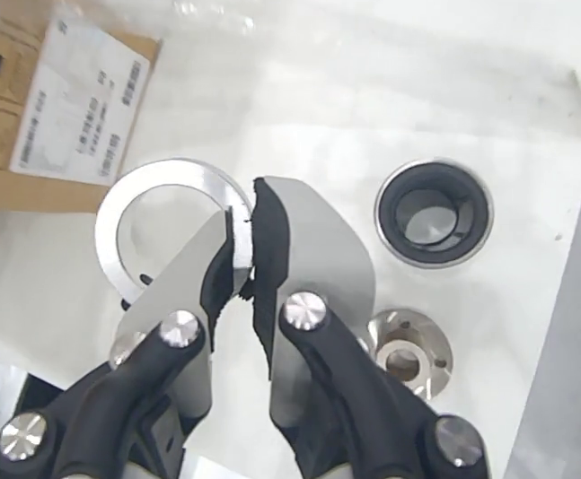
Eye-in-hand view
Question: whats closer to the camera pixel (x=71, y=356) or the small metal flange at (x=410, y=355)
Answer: The small metal flange at (x=410, y=355)

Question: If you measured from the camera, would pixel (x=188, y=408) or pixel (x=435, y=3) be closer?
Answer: Pixel (x=188, y=408)

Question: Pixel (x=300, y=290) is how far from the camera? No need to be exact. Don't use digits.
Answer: Ten centimetres

